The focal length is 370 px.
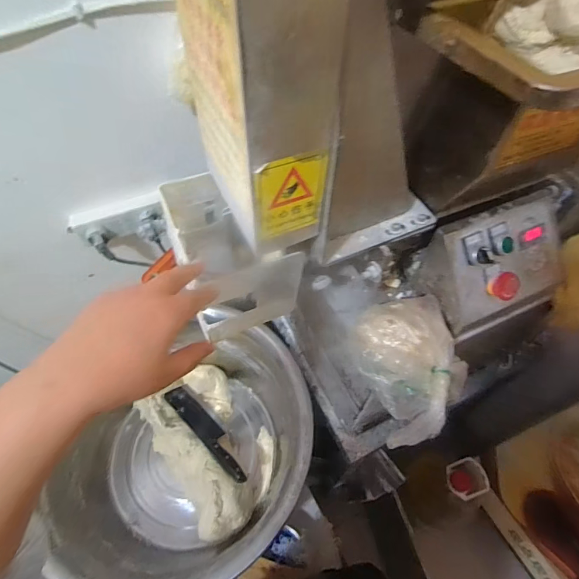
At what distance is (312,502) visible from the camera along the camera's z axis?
2.940ft

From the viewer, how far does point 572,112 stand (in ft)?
1.249

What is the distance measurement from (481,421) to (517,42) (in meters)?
1.021

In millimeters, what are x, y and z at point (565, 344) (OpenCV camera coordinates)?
(670, 134, 906)

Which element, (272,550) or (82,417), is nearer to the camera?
(82,417)

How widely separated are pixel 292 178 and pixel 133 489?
0.943 meters

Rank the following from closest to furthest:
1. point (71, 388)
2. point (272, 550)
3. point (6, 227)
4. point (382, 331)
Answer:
point (71, 388)
point (382, 331)
point (6, 227)
point (272, 550)

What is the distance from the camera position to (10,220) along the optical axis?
2.072ft

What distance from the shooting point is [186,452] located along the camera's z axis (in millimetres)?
889

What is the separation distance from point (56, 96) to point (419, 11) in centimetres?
51.6

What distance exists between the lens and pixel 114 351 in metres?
0.246

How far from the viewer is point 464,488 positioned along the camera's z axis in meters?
1.011

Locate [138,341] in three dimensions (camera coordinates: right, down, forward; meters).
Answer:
(-0.103, 0.036, 0.255)

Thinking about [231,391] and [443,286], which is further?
[231,391]

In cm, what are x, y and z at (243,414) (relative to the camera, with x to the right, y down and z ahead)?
(-12.9, 35.2, 105.3)

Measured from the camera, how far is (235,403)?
3.474ft

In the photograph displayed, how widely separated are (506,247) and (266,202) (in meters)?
0.360

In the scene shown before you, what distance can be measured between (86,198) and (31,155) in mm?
102

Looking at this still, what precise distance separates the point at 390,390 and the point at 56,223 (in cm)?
64.4

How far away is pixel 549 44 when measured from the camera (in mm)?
389

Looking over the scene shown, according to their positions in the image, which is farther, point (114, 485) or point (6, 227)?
point (114, 485)

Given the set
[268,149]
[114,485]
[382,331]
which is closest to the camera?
[268,149]

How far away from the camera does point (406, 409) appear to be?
489 mm
